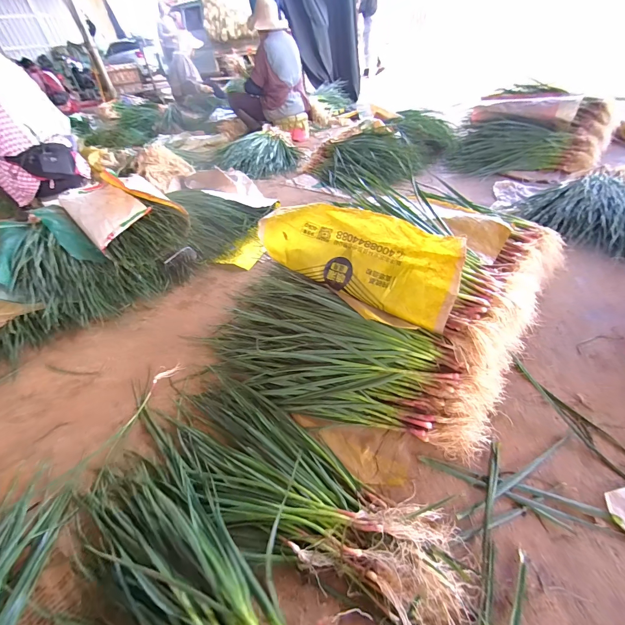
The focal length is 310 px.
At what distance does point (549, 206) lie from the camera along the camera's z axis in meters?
1.31

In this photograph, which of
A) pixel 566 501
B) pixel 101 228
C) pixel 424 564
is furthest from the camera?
pixel 101 228

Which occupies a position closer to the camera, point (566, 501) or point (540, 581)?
point (540, 581)

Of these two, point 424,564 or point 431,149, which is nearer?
point 424,564

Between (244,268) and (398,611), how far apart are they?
3.702ft

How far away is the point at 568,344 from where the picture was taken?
0.86 meters

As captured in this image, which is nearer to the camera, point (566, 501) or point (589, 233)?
point (566, 501)

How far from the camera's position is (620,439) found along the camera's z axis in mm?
643

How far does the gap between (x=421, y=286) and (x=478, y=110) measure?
2.02 meters

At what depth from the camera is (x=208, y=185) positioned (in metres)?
1.95

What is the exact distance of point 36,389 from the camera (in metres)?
0.93

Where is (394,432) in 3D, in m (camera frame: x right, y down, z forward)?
(0.189, 0.275, 0.703)

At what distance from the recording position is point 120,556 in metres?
0.55

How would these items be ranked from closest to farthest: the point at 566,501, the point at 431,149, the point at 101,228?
1. the point at 566,501
2. the point at 101,228
3. the point at 431,149

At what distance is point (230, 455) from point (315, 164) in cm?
206.2

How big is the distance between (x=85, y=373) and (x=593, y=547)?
1.29m

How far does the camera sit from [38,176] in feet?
5.29

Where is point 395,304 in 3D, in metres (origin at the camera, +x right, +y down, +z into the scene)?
(0.197, -0.018, 0.725)

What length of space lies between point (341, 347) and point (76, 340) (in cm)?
94.8

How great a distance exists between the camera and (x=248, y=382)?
820mm

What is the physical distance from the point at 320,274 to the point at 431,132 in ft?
6.48

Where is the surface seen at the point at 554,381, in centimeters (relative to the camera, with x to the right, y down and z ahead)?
(60.5, 17.2, 76.5)

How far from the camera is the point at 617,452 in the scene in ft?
2.06
